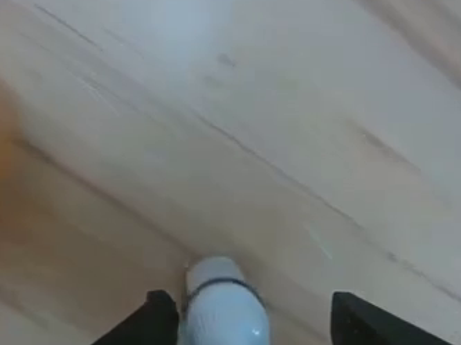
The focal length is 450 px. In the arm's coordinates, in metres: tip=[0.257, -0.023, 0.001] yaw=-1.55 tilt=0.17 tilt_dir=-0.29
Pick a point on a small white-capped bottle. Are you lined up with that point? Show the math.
Small white-capped bottle: at (226, 320)
Spot straight below the gripper: (256, 308)
Gap right in the picture ≈ -0.008 m
Gap up in the picture ≈ 0.003 m
Picture right, in the arm's axes = (cos(yaw), sin(yaw)) = (cos(-1.55), sin(-1.55)) = (0.021, -1.000)
Picture up, in the arm's axes = (-sin(yaw), cos(yaw)) = (1.000, 0.021)
Move = gap right * picture right + gap up * picture up = -0.008 * (0.021, -1.000) + 0.003 * (1.000, 0.021) = (0.003, 0.008) m
Target = tip + move = (0.257, -0.023) + (0.003, 0.008) = (0.260, -0.015) m
Length of the move = sqrt(0.003^2 + 0.008^2) = 0.009 m
Lined up (within 0.02 m)? 0.009 < 0.02, so yes
